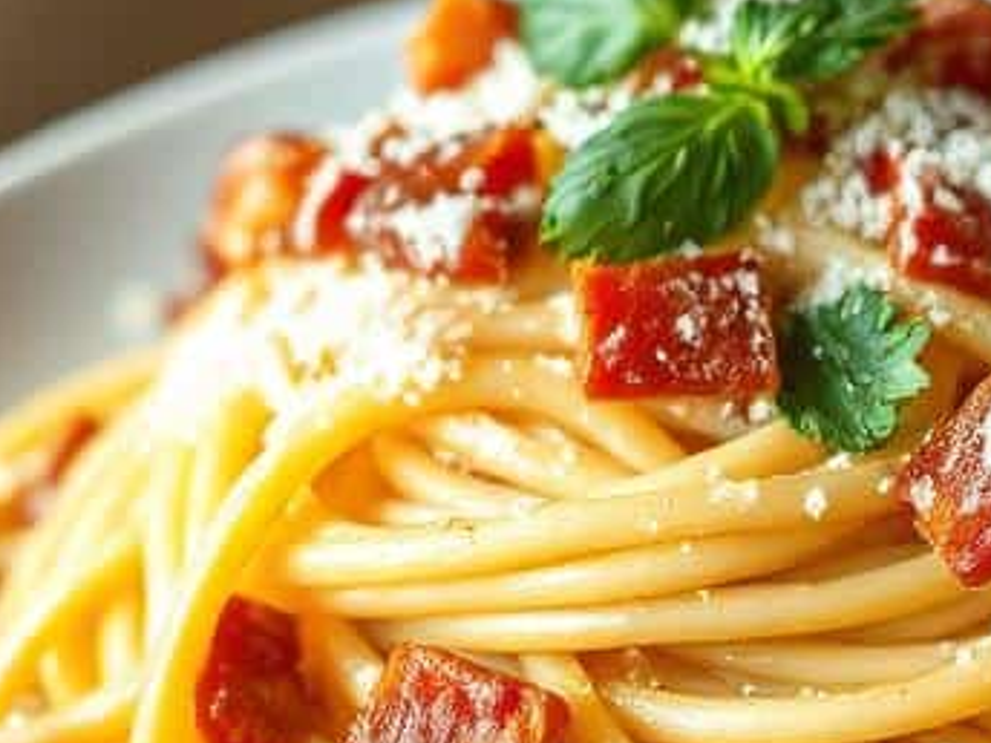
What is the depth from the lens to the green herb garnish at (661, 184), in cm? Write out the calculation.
Edge pixels: (547, 197), (781, 153)
Actual span parallel to the image plane ≈ 2.3 cm
Span in pixels = √((781 − 547)² + (197 − 153)²) = 238 px
Focal length ≈ 4610 px
Depth = focal length × actual span / span in pixels = 4610 × 2.3 / 238 = 44.6 cm
